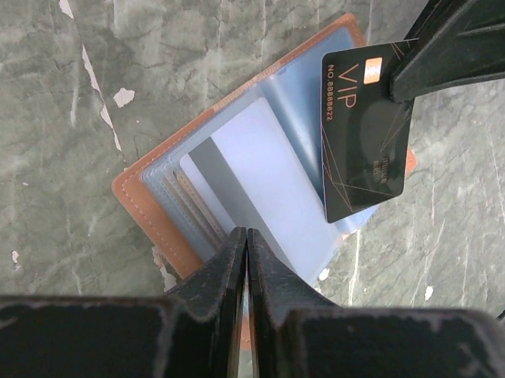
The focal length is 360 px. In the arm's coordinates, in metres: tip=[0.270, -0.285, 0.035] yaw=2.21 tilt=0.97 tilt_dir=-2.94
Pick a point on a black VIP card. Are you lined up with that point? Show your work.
Black VIP card: at (365, 126)
Where the gripper would land if it went straight down: (223, 230)
Gap right in the image ≈ 0.063 m
Gap up in the image ≈ 0.051 m
Image right, in the arm's axes = (cos(yaw), sin(yaw)) = (cos(2.21), sin(2.21)) = (-0.597, 0.803)
Image up, in the arm's axes = (-sin(yaw), cos(yaw)) = (-0.803, -0.597)
Move = gap right × image right + gap up × image up = 0.063 × (-0.597, 0.803) + 0.051 × (-0.803, -0.597) = (-0.079, 0.020) m
New position = tip + move = (0.270, -0.285) + (-0.079, 0.020) = (0.191, -0.265) m
Distance to move = √((-0.079)² + 0.020²) = 0.081 m
Lined up (within 0.02 m)? 0.081 ≥ 0.02, so no
